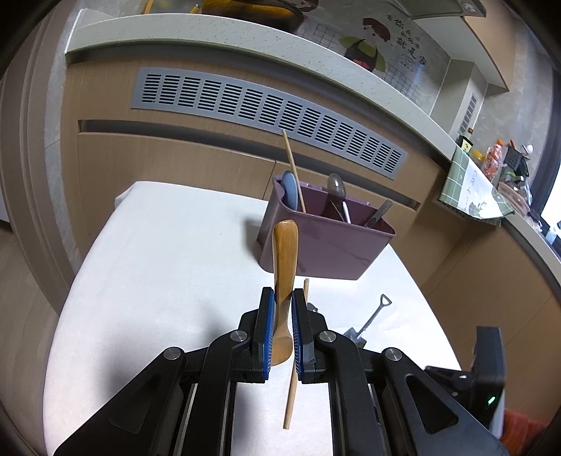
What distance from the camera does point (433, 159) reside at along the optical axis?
17.36 inches

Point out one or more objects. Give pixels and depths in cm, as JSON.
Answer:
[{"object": "purple utensil caddy", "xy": [326, 253], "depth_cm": 28.3}, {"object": "grey vent grille", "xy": [266, 105], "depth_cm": 32.3}, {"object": "small table", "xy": [157, 263], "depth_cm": 23.5}, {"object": "wooden spoon", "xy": [284, 253], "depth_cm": 10.7}]

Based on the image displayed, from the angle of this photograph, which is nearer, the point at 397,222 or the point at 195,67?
the point at 195,67

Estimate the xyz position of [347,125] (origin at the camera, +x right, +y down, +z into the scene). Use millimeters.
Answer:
(130, -217, 367)

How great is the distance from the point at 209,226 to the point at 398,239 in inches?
21.71

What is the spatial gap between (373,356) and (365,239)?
0.229 m

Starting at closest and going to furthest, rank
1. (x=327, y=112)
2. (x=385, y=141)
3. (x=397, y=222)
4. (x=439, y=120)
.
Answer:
(x=327, y=112)
(x=385, y=141)
(x=397, y=222)
(x=439, y=120)

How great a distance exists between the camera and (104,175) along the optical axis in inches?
12.82

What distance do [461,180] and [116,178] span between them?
862 millimetres

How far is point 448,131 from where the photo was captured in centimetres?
76.1

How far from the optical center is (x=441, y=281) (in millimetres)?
753

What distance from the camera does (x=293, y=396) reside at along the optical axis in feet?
0.550

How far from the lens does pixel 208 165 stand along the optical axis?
0.375 m

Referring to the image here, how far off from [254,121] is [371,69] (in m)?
0.826

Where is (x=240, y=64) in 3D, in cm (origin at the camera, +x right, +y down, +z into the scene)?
(-6.7, -28.6, 26.9)

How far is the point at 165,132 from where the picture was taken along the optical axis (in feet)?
1.050

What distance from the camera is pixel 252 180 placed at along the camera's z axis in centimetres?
41.2

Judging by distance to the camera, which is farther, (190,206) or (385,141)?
(385,141)
